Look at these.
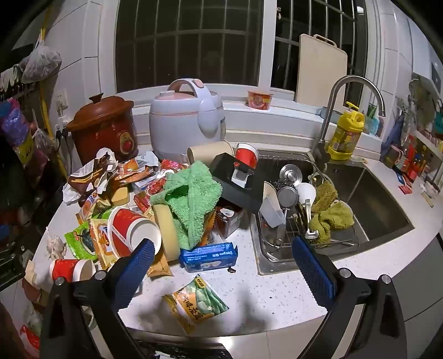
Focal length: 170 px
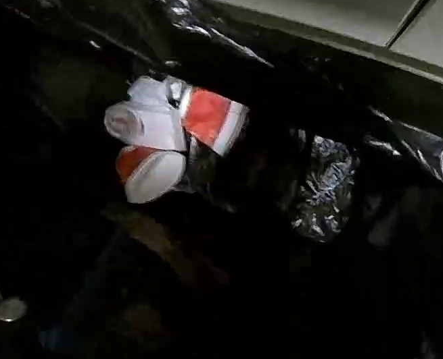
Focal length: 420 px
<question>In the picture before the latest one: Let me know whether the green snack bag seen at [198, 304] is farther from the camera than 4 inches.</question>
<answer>Yes.</answer>
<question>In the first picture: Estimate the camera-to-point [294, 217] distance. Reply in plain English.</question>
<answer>17.5 inches, roughly.</answer>
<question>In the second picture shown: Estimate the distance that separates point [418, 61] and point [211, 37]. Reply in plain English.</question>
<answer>14.4 inches</answer>
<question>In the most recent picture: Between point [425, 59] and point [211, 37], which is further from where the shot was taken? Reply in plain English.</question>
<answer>The farther one is point [425, 59].</answer>
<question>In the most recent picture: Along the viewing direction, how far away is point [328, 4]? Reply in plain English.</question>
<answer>The depth is 14.2 inches.</answer>
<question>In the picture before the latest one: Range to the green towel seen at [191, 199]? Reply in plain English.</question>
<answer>9.1 inches.</answer>
